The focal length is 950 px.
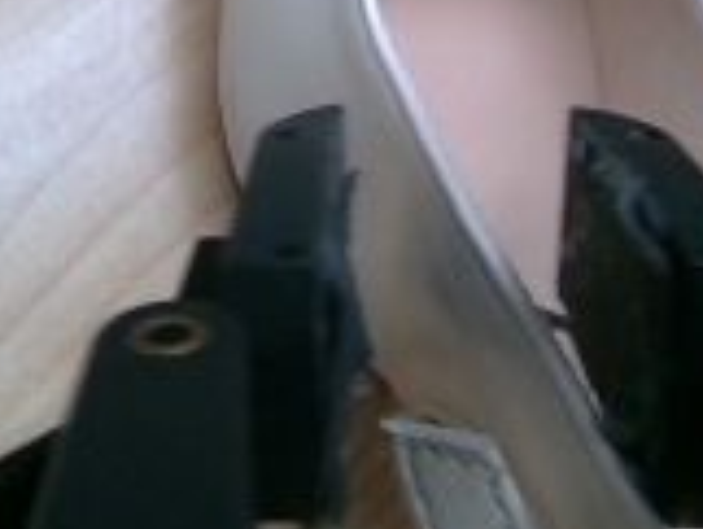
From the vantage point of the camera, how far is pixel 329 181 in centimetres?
9.1

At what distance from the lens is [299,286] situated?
7.6cm

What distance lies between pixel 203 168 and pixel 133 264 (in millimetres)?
19

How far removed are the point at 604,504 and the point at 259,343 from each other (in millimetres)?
36

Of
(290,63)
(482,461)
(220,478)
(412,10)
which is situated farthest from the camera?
(412,10)

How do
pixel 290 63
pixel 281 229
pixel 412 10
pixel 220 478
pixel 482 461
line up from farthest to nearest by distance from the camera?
pixel 412 10
pixel 290 63
pixel 482 461
pixel 281 229
pixel 220 478

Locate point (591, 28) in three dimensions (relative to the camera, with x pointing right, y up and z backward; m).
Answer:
(0.048, 0.047, -0.185)

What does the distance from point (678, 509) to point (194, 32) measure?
10.5 centimetres

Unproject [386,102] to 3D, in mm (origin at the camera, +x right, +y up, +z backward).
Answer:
(4, 18, -105)

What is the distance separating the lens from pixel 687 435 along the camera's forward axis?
0.269 feet

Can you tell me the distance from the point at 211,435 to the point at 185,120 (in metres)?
0.094

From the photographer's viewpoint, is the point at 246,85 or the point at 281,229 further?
the point at 246,85

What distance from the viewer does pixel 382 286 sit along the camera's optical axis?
0.395 feet

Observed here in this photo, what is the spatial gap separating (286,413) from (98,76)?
0.084m

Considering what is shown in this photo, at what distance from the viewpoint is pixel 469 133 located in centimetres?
17.4

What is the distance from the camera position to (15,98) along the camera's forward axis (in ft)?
0.448

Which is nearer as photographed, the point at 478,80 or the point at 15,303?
the point at 15,303

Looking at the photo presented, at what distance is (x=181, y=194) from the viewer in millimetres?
146

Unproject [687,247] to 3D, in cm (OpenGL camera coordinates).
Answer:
(2.8, 0.2, -7.8)

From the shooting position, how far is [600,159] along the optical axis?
9.6 cm

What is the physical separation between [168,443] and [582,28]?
5.81 inches

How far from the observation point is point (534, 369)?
93 millimetres

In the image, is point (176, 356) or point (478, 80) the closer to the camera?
point (176, 356)
